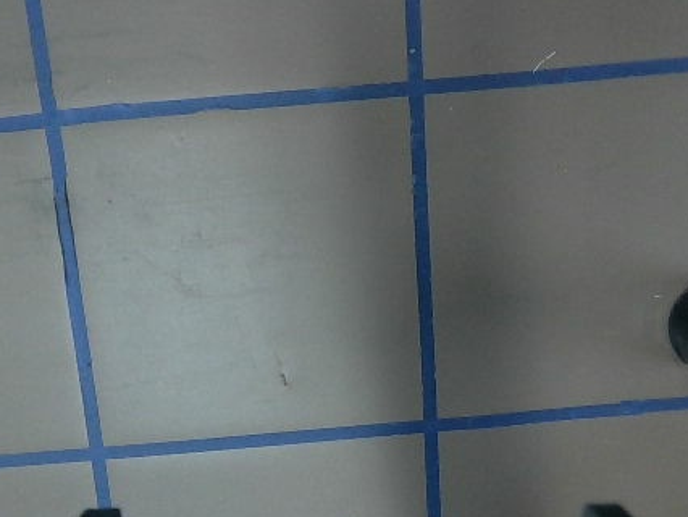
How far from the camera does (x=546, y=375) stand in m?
0.55

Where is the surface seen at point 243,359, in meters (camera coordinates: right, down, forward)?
(-0.071, 0.071, 0.523)

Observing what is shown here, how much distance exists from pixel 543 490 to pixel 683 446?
107mm

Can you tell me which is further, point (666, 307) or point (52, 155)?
point (666, 307)

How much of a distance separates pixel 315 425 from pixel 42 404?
194 millimetres

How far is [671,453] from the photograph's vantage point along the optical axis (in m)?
0.57

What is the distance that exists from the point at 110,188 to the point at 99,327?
0.10 meters

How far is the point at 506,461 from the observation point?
556mm

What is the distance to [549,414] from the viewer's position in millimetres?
551

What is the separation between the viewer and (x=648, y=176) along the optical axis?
1.709 feet

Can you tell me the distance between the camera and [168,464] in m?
0.53

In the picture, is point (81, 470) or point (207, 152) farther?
point (81, 470)

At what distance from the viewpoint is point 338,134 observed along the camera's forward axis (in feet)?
1.63

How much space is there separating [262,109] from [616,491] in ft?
1.25

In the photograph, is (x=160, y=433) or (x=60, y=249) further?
(x=160, y=433)

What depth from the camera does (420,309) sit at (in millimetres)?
526

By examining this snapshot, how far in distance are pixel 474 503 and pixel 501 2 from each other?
35.3 centimetres

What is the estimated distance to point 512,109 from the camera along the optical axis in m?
0.50

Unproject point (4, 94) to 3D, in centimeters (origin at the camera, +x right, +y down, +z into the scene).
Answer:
(-22.1, -10.7, 47.1)

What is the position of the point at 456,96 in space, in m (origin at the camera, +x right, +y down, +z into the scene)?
(0.074, -0.107, 0.498)

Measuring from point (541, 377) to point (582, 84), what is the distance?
204mm
